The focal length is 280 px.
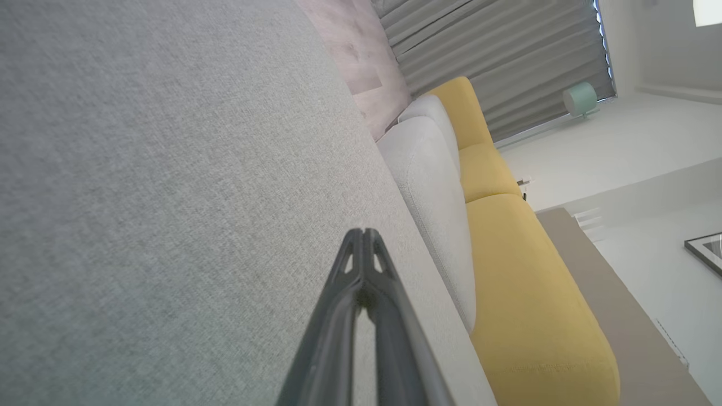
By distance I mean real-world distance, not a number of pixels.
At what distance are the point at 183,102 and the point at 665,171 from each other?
93.98 inches

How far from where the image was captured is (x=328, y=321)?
0.07 meters

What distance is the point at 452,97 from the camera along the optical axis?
106.57 inches

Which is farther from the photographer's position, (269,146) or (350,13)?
(350,13)

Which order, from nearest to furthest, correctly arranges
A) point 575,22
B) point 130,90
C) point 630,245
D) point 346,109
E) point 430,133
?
point 130,90, point 346,109, point 430,133, point 630,245, point 575,22

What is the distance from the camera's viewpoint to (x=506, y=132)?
3.40 meters

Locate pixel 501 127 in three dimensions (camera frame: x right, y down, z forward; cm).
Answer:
(174.4, -109.1, 338.9)

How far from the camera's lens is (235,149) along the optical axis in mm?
172

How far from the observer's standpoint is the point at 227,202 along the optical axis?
0.16m

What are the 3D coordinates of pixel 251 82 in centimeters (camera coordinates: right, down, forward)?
(-8.3, -10.1, 20.8)

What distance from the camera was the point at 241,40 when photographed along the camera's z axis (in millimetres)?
216

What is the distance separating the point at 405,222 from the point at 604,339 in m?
0.80

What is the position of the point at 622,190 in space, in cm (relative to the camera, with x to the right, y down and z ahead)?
(160.7, -14.6, 162.8)

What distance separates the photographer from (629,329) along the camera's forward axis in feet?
3.11

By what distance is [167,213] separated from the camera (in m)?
0.13

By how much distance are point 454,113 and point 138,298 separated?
9.792ft

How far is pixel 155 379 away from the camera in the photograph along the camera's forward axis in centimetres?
10.7

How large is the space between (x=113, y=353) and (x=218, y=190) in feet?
0.28

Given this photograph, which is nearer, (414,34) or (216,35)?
(216,35)

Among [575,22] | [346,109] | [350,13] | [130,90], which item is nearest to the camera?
[130,90]

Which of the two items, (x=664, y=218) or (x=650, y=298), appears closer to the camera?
(x=650, y=298)

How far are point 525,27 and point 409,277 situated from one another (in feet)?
12.22

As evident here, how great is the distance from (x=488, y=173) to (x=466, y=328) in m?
1.39
